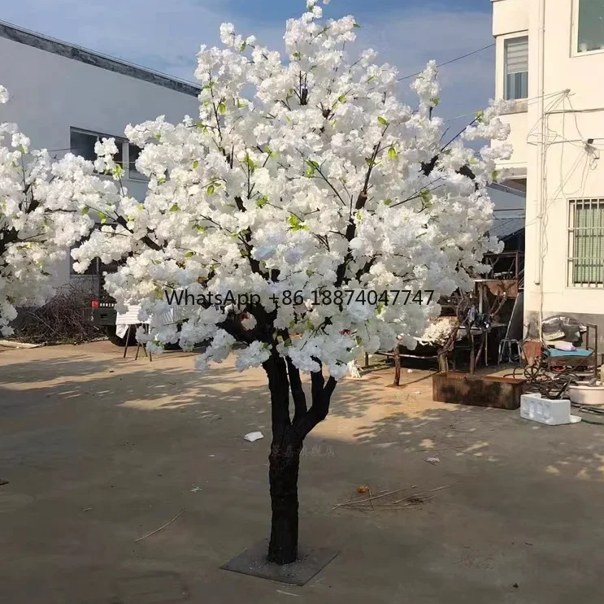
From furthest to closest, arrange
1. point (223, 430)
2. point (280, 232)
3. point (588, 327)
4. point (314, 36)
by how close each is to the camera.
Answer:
point (588, 327) > point (223, 430) > point (314, 36) > point (280, 232)

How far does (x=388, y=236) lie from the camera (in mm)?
3585

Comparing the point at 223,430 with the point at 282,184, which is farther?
the point at 223,430

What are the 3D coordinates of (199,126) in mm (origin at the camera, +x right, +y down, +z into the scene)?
(-627, -1074, 4275)

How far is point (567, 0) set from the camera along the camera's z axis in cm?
1114

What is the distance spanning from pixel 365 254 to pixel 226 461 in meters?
3.49

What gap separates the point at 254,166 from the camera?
13.1 feet

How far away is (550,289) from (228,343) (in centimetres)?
863

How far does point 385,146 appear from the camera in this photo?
13.2 ft

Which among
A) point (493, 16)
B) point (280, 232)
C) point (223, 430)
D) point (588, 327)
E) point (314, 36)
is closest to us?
point (280, 232)

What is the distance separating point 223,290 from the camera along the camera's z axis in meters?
3.84

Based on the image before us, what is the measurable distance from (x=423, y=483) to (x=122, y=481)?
8.36 feet

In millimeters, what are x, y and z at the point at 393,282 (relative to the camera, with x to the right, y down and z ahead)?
(504, -108, 3878)

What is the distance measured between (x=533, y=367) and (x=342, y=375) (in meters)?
6.66

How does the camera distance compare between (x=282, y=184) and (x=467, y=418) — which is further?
(x=467, y=418)

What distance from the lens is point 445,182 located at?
4127 mm

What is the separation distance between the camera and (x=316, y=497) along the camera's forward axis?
554 cm

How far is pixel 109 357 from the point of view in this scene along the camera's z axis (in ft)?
44.9

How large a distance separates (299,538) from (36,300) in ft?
11.4

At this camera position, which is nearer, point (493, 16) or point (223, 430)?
point (223, 430)

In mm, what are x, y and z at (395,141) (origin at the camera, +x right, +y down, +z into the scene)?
(532, -916, 3982)

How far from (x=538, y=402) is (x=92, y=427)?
16.6 feet

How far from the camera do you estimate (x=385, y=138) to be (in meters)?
4.01
